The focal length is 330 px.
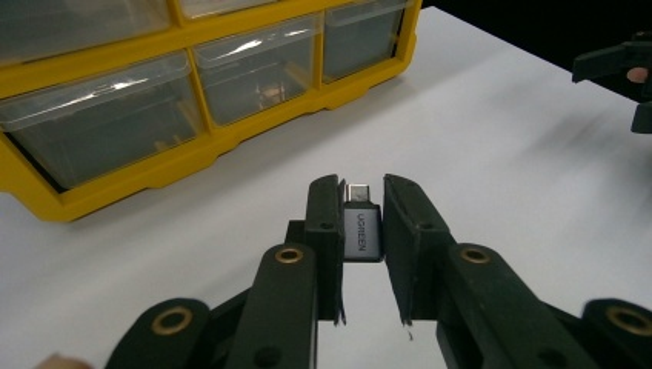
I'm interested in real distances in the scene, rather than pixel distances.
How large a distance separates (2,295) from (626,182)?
1.719 ft

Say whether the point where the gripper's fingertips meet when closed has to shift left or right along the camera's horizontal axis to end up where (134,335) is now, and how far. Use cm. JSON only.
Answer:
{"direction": "left", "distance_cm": 4.1}

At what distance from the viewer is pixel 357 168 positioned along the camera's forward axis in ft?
1.027

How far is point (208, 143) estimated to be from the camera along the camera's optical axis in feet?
0.945

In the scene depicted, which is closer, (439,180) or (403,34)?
(439,180)

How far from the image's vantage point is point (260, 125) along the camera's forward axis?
12.47 inches

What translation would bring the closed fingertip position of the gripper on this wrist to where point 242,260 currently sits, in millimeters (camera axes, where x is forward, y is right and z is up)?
(132, -72, -49)

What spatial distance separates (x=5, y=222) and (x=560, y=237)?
1.453 feet

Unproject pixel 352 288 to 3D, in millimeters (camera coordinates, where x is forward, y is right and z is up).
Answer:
(239, 19, -74)

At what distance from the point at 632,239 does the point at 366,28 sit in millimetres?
309

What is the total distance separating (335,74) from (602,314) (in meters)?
0.331

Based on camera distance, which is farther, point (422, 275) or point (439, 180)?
point (439, 180)

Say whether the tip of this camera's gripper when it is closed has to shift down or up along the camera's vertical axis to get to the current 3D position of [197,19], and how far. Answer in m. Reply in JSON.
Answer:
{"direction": "up", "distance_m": 0.120}

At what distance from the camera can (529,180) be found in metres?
0.318

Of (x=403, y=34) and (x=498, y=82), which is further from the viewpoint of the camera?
(x=498, y=82)

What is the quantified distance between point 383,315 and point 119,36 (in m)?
0.247

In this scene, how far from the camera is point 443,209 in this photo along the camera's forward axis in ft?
0.948

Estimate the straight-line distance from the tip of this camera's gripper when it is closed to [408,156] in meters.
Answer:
0.230

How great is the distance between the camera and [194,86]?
0.844ft

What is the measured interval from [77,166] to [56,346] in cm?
11.9

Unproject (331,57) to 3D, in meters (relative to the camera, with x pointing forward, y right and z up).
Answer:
(0.336, 0.004, 0.128)

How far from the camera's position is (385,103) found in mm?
382

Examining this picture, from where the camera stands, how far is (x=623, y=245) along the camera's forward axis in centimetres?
27.7

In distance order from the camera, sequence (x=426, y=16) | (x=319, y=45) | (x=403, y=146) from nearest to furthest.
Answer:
(x=319, y=45) → (x=403, y=146) → (x=426, y=16)

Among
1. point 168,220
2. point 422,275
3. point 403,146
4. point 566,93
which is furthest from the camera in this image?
point 566,93

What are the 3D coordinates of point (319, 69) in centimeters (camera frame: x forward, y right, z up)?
(32.8, -0.8, 11.3)

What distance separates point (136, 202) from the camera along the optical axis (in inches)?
10.71
